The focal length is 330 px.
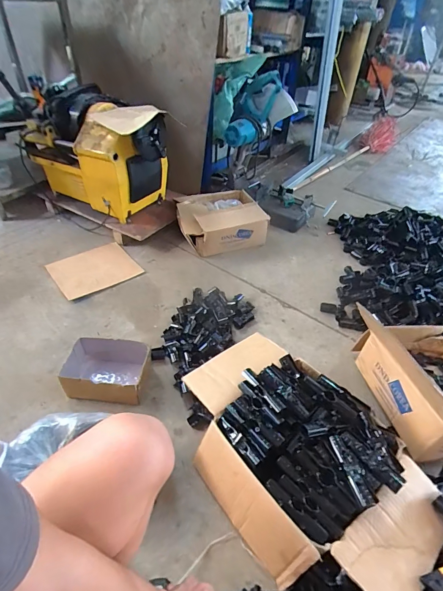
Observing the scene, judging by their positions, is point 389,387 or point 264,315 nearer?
point 389,387

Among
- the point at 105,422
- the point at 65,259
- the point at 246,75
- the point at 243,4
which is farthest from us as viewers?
the point at 246,75

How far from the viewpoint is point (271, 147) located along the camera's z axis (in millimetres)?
2269

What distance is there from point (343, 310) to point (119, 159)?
3.329 feet

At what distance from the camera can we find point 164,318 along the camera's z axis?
113.3cm

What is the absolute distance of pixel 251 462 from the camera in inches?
26.46

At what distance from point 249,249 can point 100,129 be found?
74.3 centimetres

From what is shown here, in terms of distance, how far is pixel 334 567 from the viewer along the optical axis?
23.00 inches

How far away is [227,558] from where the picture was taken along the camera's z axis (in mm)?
661

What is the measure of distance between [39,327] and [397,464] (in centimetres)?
106.0

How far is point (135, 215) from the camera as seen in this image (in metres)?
1.480

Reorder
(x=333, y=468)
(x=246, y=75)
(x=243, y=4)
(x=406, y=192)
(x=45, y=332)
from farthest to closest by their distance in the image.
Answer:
(x=406, y=192) > (x=246, y=75) > (x=243, y=4) > (x=45, y=332) > (x=333, y=468)

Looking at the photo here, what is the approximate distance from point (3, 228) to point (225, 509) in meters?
1.543

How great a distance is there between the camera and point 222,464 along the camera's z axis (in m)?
0.705

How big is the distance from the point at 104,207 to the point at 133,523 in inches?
50.63

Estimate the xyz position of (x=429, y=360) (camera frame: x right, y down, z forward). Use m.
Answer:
(0.640, 0.199, 1.019)

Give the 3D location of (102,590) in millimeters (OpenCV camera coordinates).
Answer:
(-119, 295, 331)

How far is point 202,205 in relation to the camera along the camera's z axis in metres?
1.501

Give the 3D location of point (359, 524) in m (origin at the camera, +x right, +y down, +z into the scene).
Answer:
(0.251, 0.418, 0.604)

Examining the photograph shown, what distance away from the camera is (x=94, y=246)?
4.809 feet

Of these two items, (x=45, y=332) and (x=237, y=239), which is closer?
(x=45, y=332)

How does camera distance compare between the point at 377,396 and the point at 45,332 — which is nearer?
the point at 377,396

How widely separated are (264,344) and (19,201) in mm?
1586
